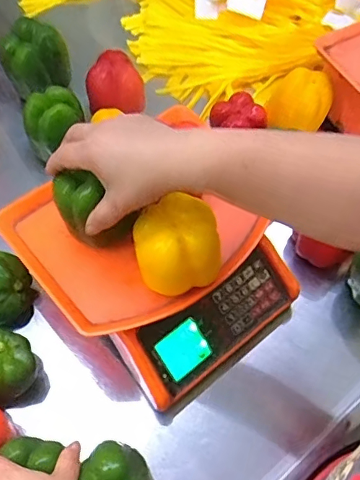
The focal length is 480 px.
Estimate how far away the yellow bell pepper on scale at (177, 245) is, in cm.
47.8
